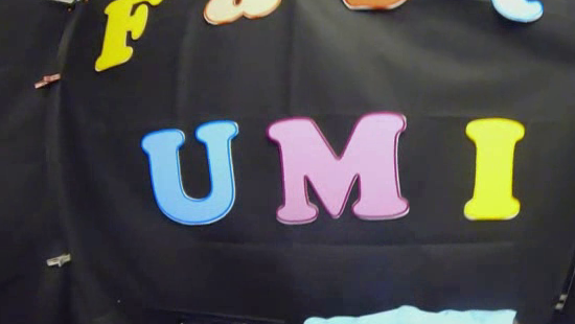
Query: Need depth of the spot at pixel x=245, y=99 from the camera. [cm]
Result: 91.6
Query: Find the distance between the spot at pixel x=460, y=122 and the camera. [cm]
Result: 77.9
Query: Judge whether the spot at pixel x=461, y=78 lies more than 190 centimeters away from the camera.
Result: No
